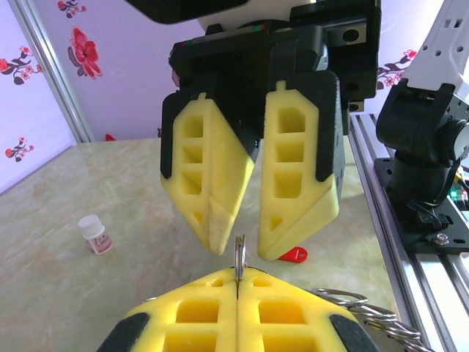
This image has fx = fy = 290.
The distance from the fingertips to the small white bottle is 347 mm.
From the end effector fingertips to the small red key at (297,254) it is 259 mm.
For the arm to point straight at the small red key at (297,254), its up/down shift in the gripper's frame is 172 mm down.
